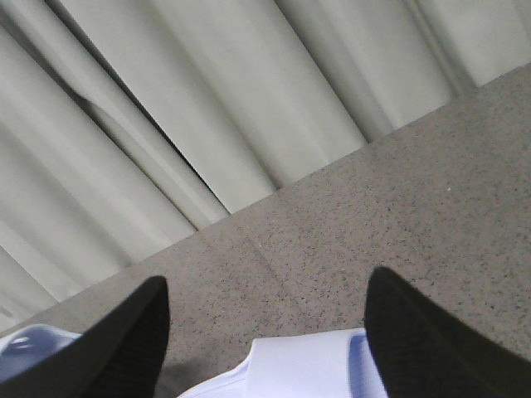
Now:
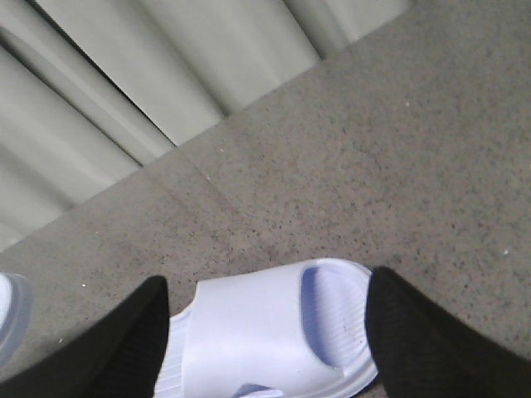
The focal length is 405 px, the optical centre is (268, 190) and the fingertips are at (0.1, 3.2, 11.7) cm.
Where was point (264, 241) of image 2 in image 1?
[312, 309]
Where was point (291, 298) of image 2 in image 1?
[340, 360]
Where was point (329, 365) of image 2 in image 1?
out of view
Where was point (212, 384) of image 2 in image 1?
out of view
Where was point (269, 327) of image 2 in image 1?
[319, 385]
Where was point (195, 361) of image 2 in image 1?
out of view
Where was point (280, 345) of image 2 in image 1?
out of view
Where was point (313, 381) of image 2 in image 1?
out of view
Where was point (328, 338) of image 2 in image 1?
out of view
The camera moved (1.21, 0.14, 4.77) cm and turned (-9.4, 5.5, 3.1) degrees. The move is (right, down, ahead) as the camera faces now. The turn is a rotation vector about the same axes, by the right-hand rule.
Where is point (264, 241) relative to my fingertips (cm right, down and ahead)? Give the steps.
Match in image 1: (312, 309)
Lens distortion: small
With the camera's turn undone = (312, 309) rotated by (9.4, -5.5, -3.1) degrees = (276, 238)
Parallax in x = 276 - 264 = 12 px
Pixels from centre = 276 - 268 = 8 px
Depth = (focal length × move right - pixels from centre × move ahead) / parallax = (405 × 1.21 - 8 × 4.77) / 12 = (490.05 - 38.16) / 12 = 451.89 / 12 = 37.7 cm
Right of the camera = (x - centre x) × depth / focal length = (264 - 268) × 37.7 / 405 = -0.4 cm
Down from the camera = (y - centre y) × depth / focal length = (241 - 190) × 37.7 / 405 = 4.7 cm
Offset = (right, down, depth) - fingertips = (-0.4, 4.7, 37.7) - (0.1, 3.2, 11.7) = (-0.5, 1.5, 26.0) cm
Between the fingers? no
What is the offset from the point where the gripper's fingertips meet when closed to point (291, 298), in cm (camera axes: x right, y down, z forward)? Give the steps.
Match in image 1: (340, 360)
Lens distortion: small, but the parallax is too slight for a reliable depth
Estimated depth ≈ 26.1 cm
Right of the camera = (x - centre x) × depth / focal length = (291 - 268) × 26.1 / 405 = 1.5 cm
Down from the camera = (y - centre y) × depth / focal length = (298 - 190) × 26.1 / 405 = 7.0 cm
Offset = (right, down, depth) - fingertips = (1.5, 7.0, 26.1) - (0.1, 3.2, 11.7) = (1.4, 3.8, 14.4) cm
Between the fingers? no
